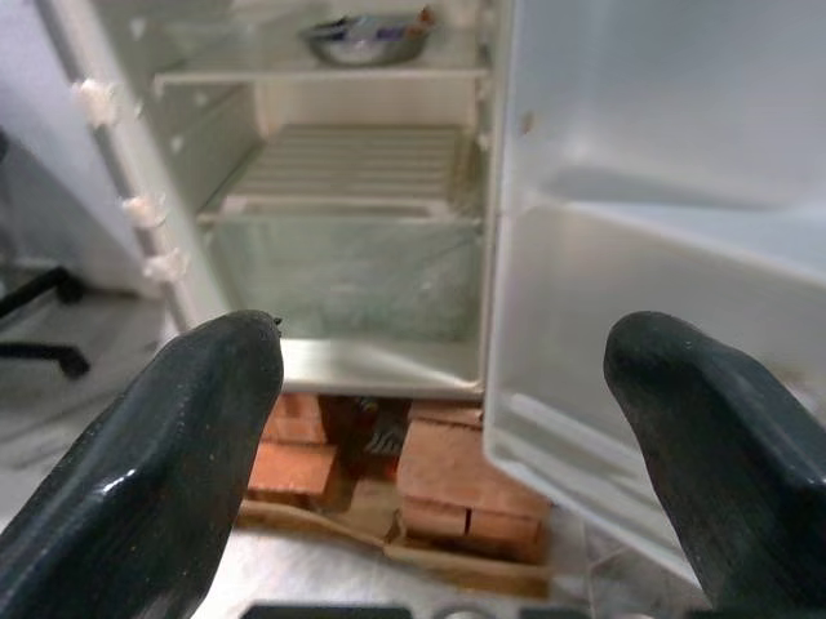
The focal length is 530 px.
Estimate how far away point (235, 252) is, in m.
0.732
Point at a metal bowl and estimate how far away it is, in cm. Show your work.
Position in the image: (368, 35)
Opposite edges: (309, 47), (431, 34)
Size in pixels = √((431 - 309)² + (47 - 34)²) = 123 px
True size ≈ 13.3 cm
Distance from the camera = focal length × true size / size in pixels = 530 × 13.3 / 123 = 57.3 cm
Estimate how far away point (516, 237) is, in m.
0.419
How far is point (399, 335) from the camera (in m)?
0.814
